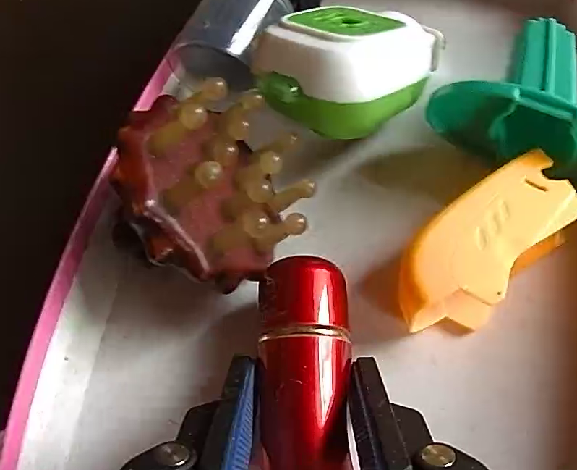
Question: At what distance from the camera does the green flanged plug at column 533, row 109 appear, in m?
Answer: That's 0.120 meters.

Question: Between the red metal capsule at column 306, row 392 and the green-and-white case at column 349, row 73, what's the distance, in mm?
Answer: Straight line: 92 millimeters.

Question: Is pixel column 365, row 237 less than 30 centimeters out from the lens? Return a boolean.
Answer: True

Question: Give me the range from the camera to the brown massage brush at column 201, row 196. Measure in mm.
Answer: 117 millimeters.

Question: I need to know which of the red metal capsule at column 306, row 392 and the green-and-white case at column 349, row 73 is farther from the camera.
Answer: It would be the green-and-white case.

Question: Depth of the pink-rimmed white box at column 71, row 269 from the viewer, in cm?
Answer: Roughly 13.9 centimeters.

